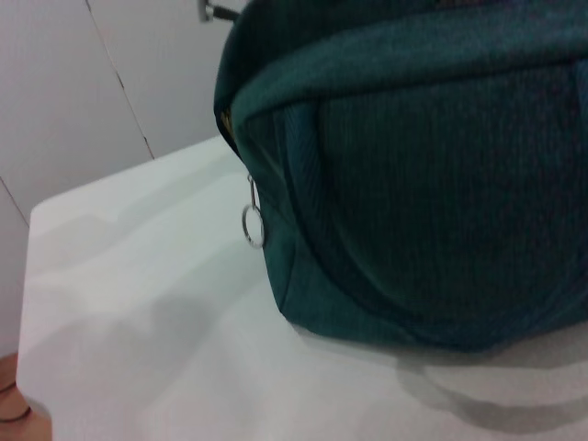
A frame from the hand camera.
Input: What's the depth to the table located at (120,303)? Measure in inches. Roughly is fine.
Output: Approx. 18 in.
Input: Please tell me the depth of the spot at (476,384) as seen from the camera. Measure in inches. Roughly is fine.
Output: Approx. 12 in.
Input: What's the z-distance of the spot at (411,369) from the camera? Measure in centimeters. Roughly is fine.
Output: Approx. 32 cm.
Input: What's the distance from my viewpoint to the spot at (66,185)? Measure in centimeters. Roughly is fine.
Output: Approx. 130 cm.
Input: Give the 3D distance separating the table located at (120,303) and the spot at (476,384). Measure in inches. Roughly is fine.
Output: Approx. 11 in.
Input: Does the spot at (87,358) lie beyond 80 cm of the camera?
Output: No.
